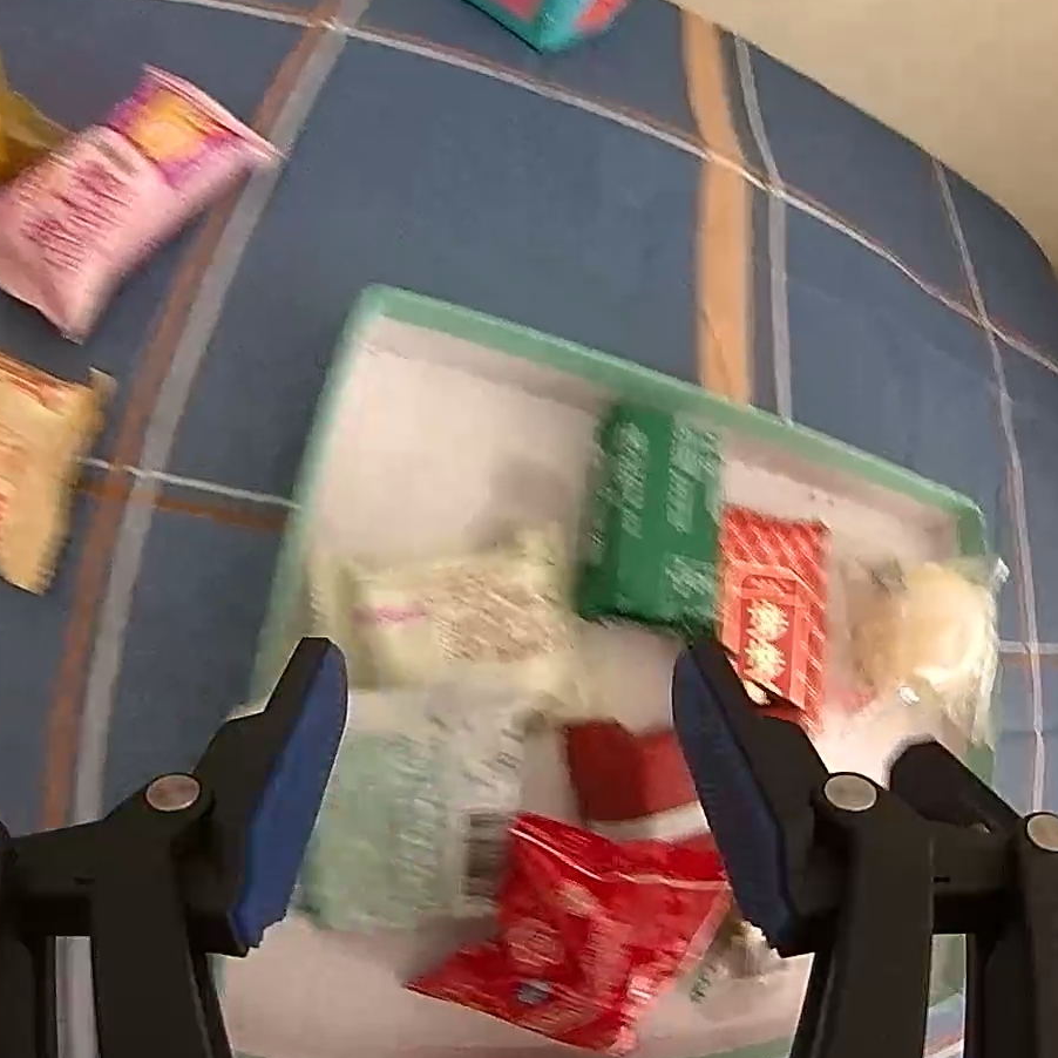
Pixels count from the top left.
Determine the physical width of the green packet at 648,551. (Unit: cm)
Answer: Roughly 4.3 centimetres.
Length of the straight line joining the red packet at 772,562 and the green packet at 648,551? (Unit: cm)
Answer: Somewhere around 6.1 centimetres.
